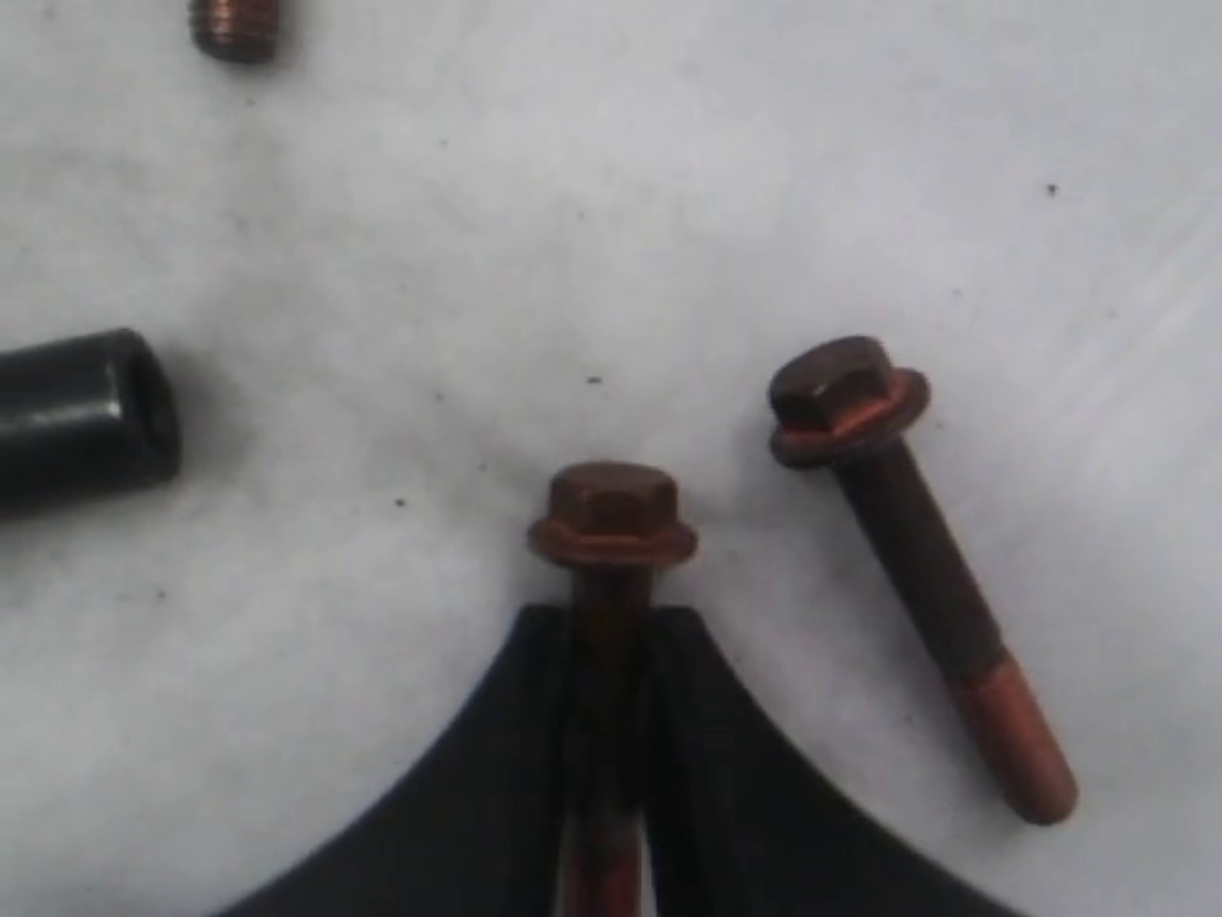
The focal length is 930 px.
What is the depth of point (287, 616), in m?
0.114
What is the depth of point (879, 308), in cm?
12.5
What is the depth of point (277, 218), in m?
0.109
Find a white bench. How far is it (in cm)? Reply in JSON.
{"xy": [573, 230], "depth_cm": 11.6}
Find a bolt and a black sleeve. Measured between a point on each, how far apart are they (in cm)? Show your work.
Bolt: at (611, 520), depth ≈ 10.7 cm
Black sleeve: at (79, 423), depth ≈ 9.4 cm
Difference in the image plane ≈ 5.4 cm
Depth difference = 10.7 - 9.4 = 1.3 cm
Distance = √(difference in the image plane² + depth difference²) = √(5.4² + 1.3²) = 5.6 cm
